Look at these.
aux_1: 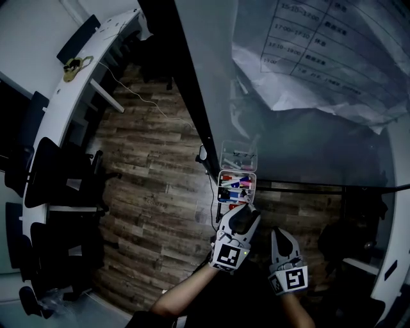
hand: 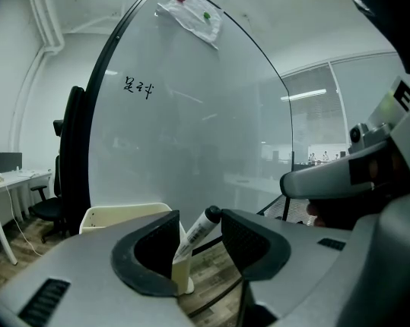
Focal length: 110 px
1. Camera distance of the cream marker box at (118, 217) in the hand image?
13.6 cm
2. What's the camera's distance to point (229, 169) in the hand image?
29.7 cm
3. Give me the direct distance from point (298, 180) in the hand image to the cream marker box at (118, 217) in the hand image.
22.1 cm
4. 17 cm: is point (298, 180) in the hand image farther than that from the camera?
No
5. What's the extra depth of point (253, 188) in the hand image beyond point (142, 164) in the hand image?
22.9 cm
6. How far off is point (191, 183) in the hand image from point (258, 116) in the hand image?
36.2 cm
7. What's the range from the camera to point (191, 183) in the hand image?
22.5 cm
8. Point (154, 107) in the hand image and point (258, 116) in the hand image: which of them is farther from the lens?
Point (258, 116) in the hand image
